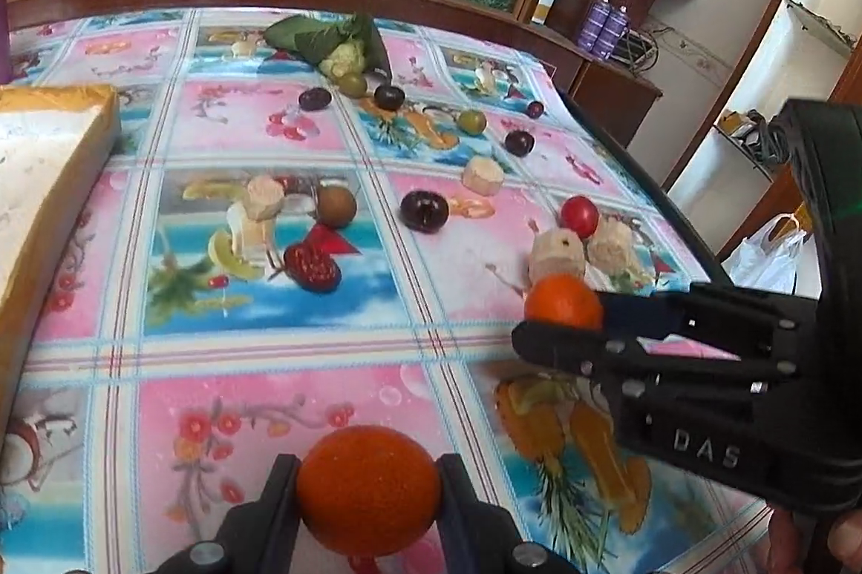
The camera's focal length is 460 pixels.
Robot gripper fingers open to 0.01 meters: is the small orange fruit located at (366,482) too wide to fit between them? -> yes
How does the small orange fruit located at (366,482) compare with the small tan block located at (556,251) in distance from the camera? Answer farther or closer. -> closer
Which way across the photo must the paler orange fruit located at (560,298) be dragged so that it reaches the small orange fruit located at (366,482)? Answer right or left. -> left
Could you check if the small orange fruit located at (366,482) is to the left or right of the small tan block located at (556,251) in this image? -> left
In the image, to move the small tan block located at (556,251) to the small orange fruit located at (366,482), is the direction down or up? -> down
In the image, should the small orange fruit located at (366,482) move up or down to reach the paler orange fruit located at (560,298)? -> up
